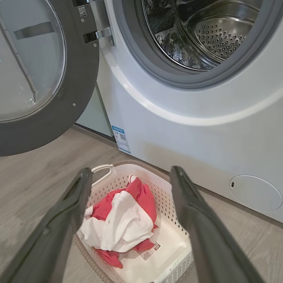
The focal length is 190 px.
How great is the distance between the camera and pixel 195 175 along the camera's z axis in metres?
0.56

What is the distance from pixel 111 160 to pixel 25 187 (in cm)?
35.8

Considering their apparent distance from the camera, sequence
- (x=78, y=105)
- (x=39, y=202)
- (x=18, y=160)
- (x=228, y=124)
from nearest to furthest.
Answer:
1. (x=228, y=124)
2. (x=78, y=105)
3. (x=39, y=202)
4. (x=18, y=160)

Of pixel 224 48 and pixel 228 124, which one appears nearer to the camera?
pixel 228 124

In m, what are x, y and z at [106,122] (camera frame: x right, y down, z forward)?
(-0.135, -0.072, 0.728)

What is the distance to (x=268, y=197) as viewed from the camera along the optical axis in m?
0.43

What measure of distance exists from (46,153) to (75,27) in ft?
2.18

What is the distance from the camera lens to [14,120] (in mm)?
420

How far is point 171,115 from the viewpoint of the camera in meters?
0.49

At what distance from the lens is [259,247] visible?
44.6 centimetres

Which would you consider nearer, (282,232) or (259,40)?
(259,40)

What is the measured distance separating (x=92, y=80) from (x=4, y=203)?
0.57 meters

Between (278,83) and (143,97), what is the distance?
30.2cm

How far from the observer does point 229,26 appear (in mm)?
525

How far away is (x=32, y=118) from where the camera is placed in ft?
1.47

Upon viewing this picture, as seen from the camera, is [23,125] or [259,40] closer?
[259,40]

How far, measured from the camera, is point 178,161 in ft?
1.87

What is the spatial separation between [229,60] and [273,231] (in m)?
0.41

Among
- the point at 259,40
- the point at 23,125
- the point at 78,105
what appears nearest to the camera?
the point at 259,40

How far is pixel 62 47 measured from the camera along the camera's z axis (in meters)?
0.42

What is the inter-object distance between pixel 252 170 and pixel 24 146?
0.54m

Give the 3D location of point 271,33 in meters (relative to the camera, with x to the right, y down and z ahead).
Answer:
(0.190, -0.158, 0.284)

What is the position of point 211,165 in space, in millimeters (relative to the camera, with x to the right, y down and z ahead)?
(176, 63, 495)
